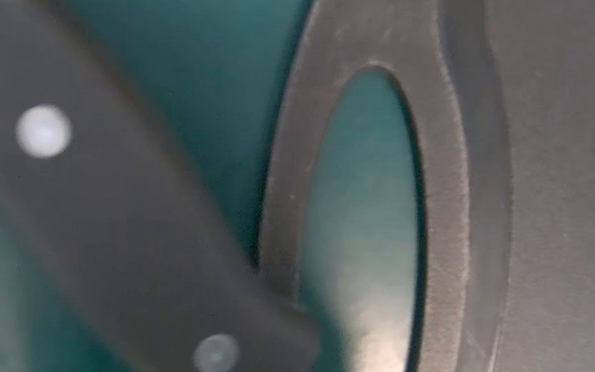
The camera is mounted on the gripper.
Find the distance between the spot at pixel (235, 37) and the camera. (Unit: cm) 9.4
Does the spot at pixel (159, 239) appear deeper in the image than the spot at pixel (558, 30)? No
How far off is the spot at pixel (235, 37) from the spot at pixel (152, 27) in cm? 1.6
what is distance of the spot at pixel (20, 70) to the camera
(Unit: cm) 7.0
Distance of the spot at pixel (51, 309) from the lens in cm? 9.2
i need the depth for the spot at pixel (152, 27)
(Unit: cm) 8.9
